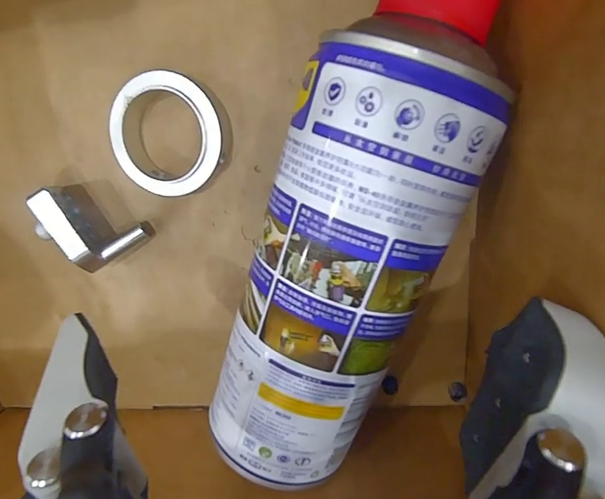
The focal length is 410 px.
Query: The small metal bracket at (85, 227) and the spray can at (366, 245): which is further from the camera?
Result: the small metal bracket
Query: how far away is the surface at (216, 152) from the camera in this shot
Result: 17.4 centimeters
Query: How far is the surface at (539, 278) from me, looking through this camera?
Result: 11.7 centimeters
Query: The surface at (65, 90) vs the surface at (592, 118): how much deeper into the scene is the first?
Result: 9.4 centimeters
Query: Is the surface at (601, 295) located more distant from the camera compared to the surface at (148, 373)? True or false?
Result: false
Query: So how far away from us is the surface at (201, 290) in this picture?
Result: 20.1 centimeters
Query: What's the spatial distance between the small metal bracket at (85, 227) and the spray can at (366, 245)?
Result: 13.5 centimeters
